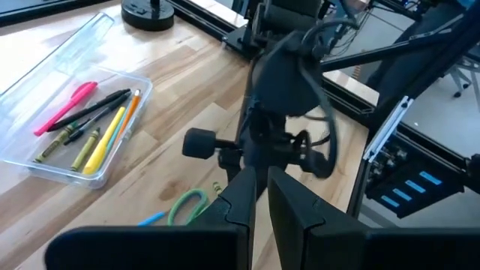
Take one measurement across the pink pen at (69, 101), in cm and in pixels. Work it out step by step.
True size ≈ 12.7 cm
Endpoints: (33, 133), (94, 81)
Size in the image = √((94 − 33)² + (133 − 81)²) = 80 px
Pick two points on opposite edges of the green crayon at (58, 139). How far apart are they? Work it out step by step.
True size ≈ 7.8 cm
Endpoints: (36, 162), (76, 122)
Size in the image = √((76 − 36)² + (162 − 122)²) = 57 px
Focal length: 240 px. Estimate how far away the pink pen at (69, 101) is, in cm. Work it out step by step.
Depth = focal length × true size ÷ size in the image = 240 × 12.7 ÷ 80 = 38.1 cm
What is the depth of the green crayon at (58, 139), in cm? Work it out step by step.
Depth = focal length × true size ÷ size in the image = 240 × 7.8 ÷ 57 = 32.8 cm
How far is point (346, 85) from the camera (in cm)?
67.2
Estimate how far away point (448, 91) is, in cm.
323.3
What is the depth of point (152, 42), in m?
0.564
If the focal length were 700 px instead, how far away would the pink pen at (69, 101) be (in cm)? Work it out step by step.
Depth = focal length × true size ÷ size in the image = 700 × 12.7 ÷ 80 = 111.1 cm
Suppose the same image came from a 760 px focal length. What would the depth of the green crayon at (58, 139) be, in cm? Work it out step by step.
Depth = focal length × true size ÷ size in the image = 760 × 7.8 ÷ 57 = 104.0 cm
